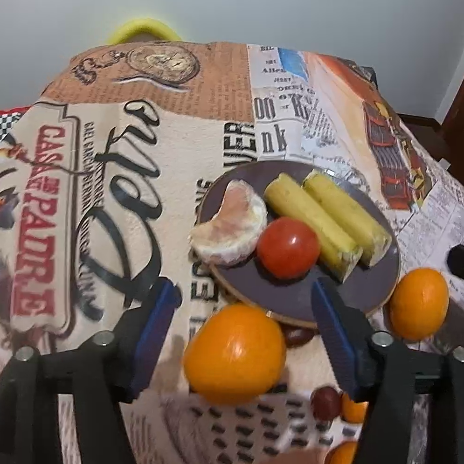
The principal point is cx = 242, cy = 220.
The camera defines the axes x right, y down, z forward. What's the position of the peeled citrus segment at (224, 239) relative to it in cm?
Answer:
(-1.5, 2.3, 21.3)
